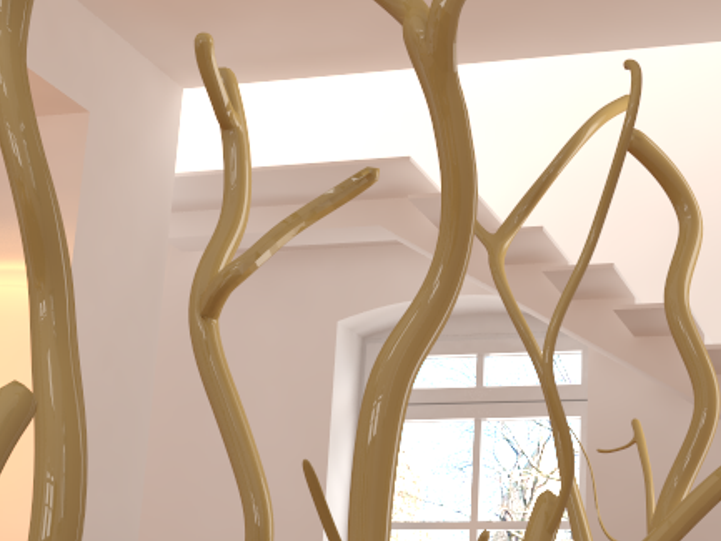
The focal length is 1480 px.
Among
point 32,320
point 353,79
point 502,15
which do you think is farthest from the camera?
point 353,79

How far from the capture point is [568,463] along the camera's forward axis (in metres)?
0.54

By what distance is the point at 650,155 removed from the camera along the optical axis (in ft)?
2.23

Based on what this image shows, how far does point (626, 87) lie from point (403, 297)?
1.53 metres

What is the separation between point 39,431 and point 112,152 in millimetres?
5774

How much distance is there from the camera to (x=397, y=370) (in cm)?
57

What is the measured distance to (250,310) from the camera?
7.70 meters

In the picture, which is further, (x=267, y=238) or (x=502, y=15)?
(x=502, y=15)

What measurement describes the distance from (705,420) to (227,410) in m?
0.20

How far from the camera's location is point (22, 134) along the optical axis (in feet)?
1.62

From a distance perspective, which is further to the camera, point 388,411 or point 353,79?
point 353,79

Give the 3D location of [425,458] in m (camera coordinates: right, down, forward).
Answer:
(0.41, 1.19, 9.35)

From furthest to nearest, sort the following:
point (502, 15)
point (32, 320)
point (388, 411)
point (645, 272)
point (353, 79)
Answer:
1. point (353, 79)
2. point (645, 272)
3. point (502, 15)
4. point (388, 411)
5. point (32, 320)

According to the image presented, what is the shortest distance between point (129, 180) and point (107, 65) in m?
0.48

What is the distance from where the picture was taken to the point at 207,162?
806cm

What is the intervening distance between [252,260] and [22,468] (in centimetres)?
520

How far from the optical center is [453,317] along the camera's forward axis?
766cm

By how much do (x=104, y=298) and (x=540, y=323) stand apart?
241 cm

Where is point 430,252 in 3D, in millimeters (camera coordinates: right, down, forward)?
(318, -82, 6680)

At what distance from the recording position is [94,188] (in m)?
6.01

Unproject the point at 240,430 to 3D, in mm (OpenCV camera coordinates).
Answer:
(-49, 67, 624)

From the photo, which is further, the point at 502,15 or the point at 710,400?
the point at 502,15

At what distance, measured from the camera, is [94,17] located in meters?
6.08
